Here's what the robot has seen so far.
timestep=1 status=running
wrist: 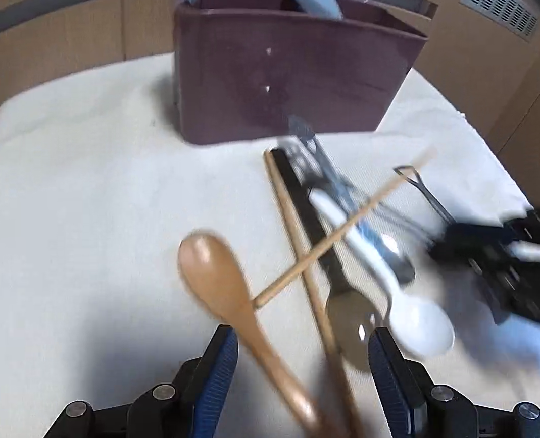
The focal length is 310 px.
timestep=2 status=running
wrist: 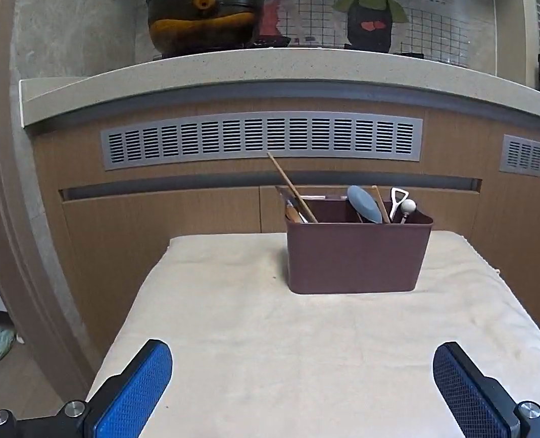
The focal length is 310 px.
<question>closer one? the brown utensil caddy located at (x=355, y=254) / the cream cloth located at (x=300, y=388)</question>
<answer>It's the cream cloth.</answer>
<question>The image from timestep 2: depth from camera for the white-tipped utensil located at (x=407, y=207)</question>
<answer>That's 400 mm.</answer>
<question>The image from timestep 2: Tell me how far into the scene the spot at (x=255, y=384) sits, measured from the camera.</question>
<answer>266 mm.</answer>
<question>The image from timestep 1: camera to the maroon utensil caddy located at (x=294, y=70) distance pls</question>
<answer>The depth is 191 mm.</answer>
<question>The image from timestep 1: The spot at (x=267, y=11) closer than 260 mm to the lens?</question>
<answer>Yes</answer>
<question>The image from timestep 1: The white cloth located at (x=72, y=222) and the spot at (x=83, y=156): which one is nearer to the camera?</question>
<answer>The white cloth located at (x=72, y=222) sits closer.</answer>
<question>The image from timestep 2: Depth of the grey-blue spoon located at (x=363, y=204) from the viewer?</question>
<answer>Maybe 401 mm.</answer>
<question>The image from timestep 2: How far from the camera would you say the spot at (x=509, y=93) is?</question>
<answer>Roughly 422 mm.</answer>
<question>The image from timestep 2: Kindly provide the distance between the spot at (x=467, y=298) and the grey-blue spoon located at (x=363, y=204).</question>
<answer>~195 mm</answer>
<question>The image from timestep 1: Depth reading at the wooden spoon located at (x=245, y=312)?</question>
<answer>148 mm from the camera.</answer>
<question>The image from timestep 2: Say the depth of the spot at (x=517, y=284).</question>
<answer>Roughly 604 mm from the viewpoint.</answer>
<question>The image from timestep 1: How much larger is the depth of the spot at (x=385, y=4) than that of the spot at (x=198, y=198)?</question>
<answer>Looks like 153 mm.</answer>
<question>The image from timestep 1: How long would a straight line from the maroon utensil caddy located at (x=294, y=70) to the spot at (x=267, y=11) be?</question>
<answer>About 49 mm.</answer>
